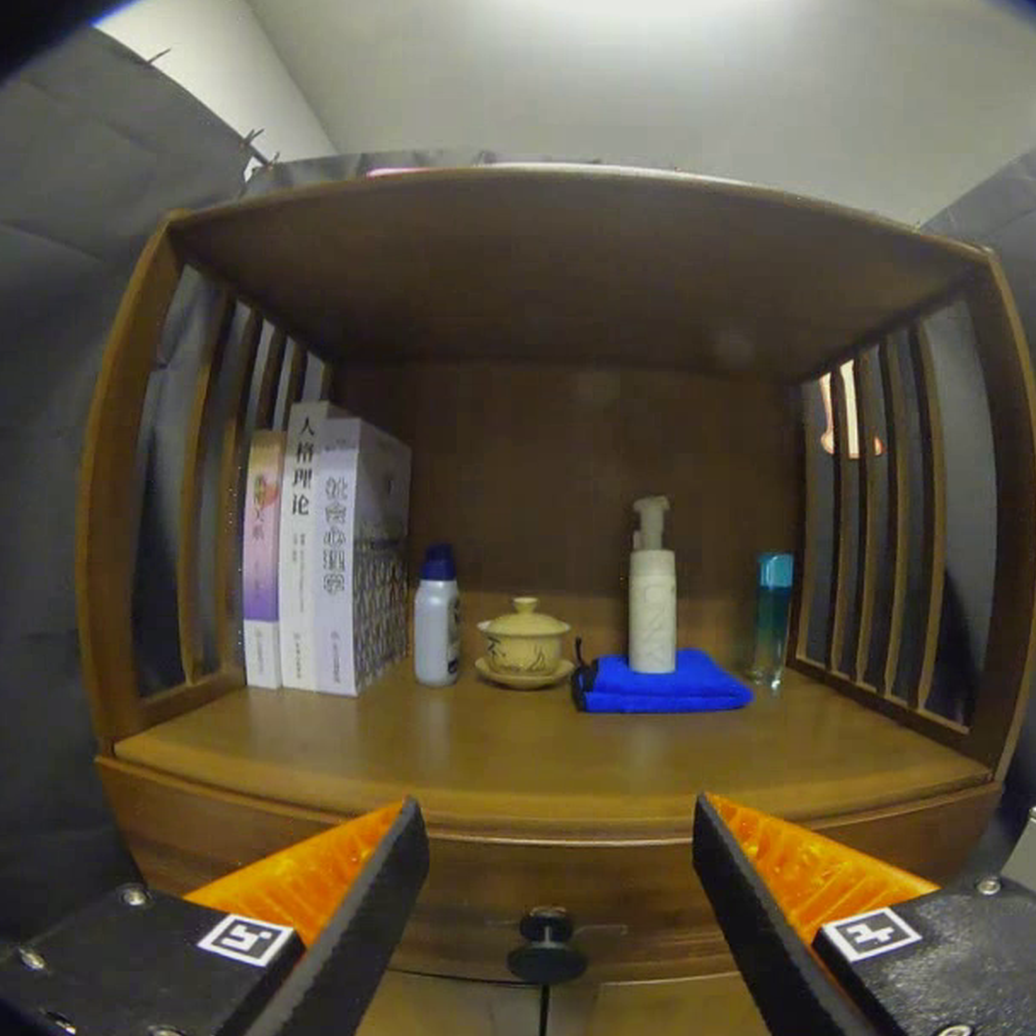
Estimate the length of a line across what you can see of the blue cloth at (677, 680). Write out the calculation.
Physical size: about 12.9 cm
Endpoints: (576, 684), (734, 678)
Apparent size = sqrt((734 - 576)^2 + (684 - 678)^2) = 158 px
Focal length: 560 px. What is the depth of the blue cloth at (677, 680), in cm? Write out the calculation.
Distance from the camera = focal length * physical size / apparent size = 560 * 12.9 / 158 = 45.7 cm
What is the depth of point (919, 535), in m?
0.363
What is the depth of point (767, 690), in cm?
46.9
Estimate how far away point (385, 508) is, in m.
0.488
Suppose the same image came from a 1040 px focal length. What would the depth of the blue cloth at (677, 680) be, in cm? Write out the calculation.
Distance from the camera = focal length * physical size / apparent size = 1040 * 12.9 / 158 = 84.9 cm
